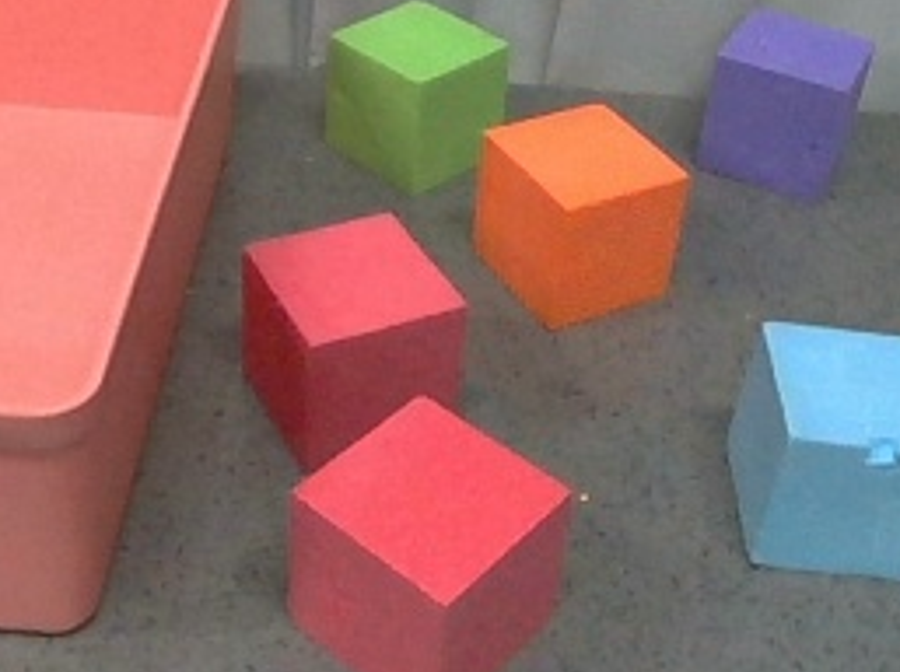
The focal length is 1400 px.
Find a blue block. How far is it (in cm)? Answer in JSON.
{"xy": [852, 439], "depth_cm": 43.1}
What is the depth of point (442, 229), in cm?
61.7
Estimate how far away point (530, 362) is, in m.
0.546
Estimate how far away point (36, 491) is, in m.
0.377
